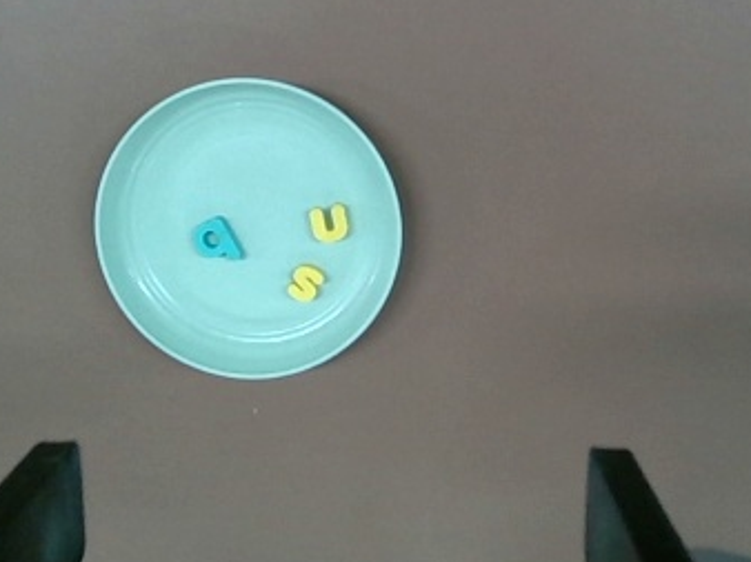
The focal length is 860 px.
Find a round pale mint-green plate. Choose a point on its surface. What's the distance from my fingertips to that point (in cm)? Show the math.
Where the fingertips would meet: at (342, 467), depth ≈ 16.4 cm
Round pale mint-green plate: at (252, 152), depth ≈ 56.4 cm
Ahead = object depth − fingertip depth = 56.4 − 16.4 = 40.0 cm
Right of the fingertips ≈ -8.5 cm
Down from the fingertips ≈ -6.1 cm
Distance = √(ahead² + right² + down²) = √(40.0² + (-8.5)² + (-6.1)²) = 41.3 cm
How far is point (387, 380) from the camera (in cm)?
59.0
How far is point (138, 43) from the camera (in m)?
0.560
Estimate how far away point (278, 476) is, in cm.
60.4
